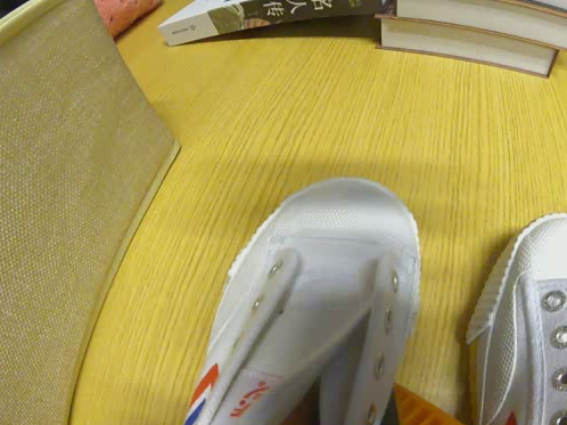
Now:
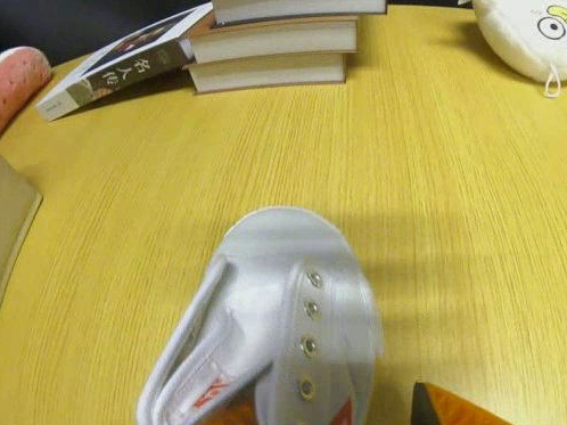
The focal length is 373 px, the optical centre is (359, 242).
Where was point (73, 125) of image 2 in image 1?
[207, 56]
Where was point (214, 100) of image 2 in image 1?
[404, 60]
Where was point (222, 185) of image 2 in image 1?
[446, 165]
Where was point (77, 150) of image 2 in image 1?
[219, 86]
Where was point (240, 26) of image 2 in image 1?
out of view
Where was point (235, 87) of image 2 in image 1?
[429, 51]
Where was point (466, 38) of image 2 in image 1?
out of view
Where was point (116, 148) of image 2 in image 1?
[281, 92]
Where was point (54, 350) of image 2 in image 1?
[196, 342]
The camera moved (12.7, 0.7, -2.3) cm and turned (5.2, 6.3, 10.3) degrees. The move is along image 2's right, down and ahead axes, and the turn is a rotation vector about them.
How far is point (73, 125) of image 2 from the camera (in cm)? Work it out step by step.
Same point in image 1: (207, 56)
Lens distortion: too large to triangulate
Depth by eye ~ 35.0 cm
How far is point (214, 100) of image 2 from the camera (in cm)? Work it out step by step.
Same point in image 1: (404, 60)
Lens distortion: too large to triangulate
Depth by eye ~ 34.2 cm
